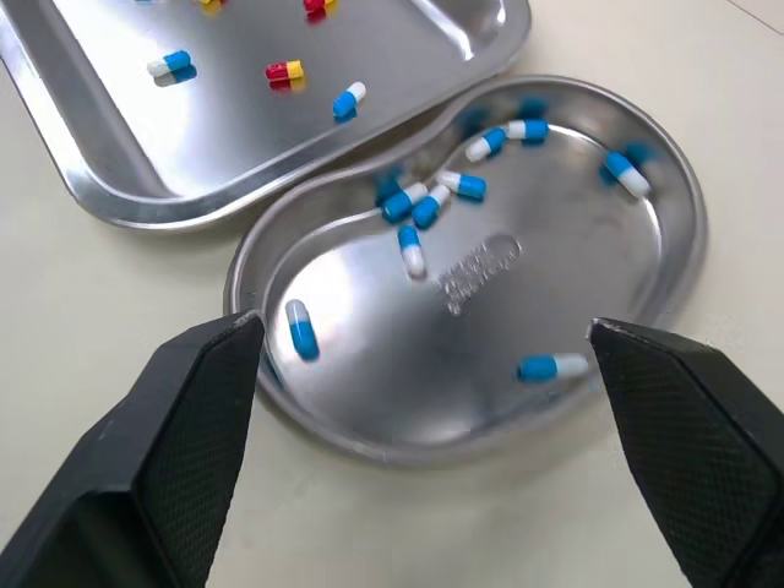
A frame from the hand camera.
Please work out how wide the tray near <412, 385> is. Use inches. A rough figure will do. Write numbers in words.
four inches
Let me know the depth of the tray near <412, 385>. Use inches. A rough figure will do. Write numbers in words.
seven inches
Checking: how far is the blue-white capsule near <303, 336> from my camera right now, in inches? A rough figure will do. Write numbers in words.
seven inches
